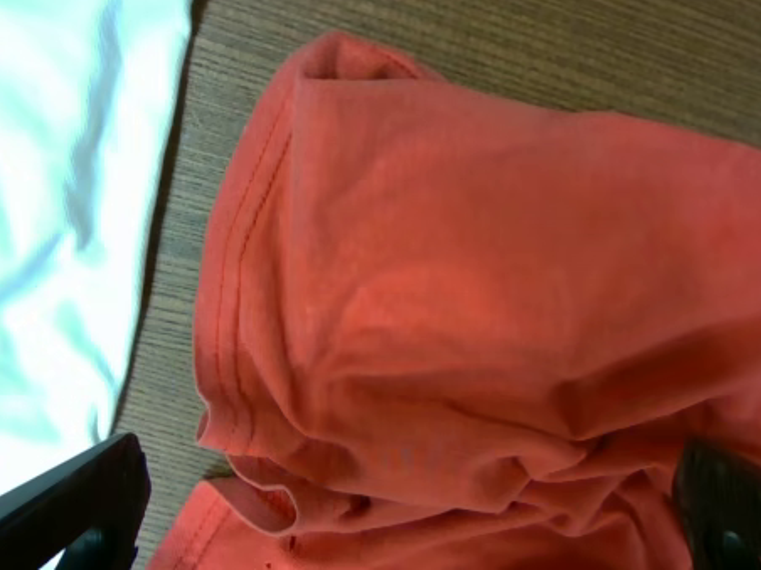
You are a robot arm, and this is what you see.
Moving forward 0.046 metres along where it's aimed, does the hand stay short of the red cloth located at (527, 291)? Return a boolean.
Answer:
True
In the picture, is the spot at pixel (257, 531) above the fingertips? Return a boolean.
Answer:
False
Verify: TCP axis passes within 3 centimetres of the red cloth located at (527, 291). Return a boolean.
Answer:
False
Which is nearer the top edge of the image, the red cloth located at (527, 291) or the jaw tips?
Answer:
The red cloth located at (527, 291)
